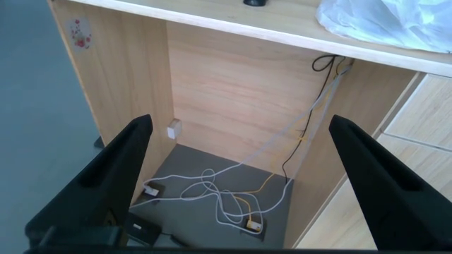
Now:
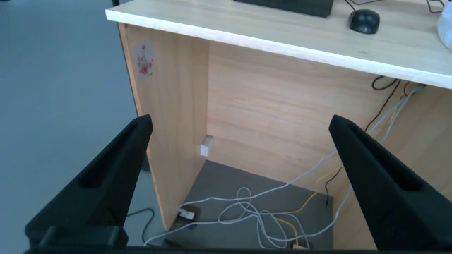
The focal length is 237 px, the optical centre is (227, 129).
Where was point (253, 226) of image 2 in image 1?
[213, 204]
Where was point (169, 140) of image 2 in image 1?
[121, 114]
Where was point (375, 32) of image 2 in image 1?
[263, 4]
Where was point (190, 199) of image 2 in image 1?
[154, 177]
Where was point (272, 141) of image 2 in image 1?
[232, 124]
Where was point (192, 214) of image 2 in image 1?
[156, 191]
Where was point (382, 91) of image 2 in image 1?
[321, 72]
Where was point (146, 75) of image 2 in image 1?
[83, 48]
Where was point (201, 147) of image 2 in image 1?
[168, 129]
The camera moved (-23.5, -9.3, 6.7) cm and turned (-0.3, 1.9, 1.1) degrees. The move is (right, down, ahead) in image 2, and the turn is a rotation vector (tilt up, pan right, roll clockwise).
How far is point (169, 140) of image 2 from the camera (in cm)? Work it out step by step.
Same point in image 1: (121, 114)
Lens distortion: small
Without the rotation = (121, 114) rotated by (0.3, -1.9, -1.1) degrees = (111, 115)
Disparity in x = 111 − 169 = -58 px
Pixels from centre = 111 − 227 = -116 px
Depth = (focal length × move right − pixels from centre × move ahead) / disparity = (237 × (-23.5) − (-116) × 6.7) / (-58) = (-5569.5 − (-777.2)) / (-58) = -4792.3 / (-58) = 82.6 cm
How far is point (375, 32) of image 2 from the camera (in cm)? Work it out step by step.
Same point in image 1: (263, 4)
Lens distortion: small
Without the rotation = (263, 4) rotated by (0.3, -1.9, -1.1) degrees = (253, 2)
Disparity in x = 253 − 375 = -122 px
Pixels from centre = 253 − 227 = 26 px
Depth = (focal length × move right − pixels from centre × move ahead) / disparity = (237 × (-23.5) − 26 × 6.7) / (-122) = (-5569.5 − 174.2) / (-122) = -5743.7 / (-122) = 47.1 cm
